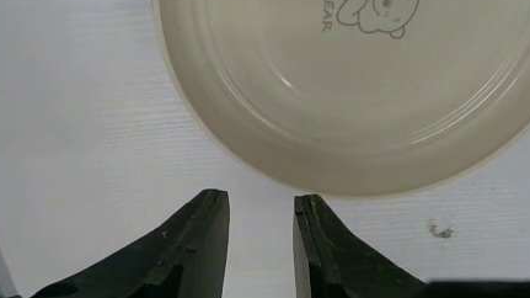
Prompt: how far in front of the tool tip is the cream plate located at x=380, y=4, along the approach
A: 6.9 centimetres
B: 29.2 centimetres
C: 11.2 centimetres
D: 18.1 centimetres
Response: C

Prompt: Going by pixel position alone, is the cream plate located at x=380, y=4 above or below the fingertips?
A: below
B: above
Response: B

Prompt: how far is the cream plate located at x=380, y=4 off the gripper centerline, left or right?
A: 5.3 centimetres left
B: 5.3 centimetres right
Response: B

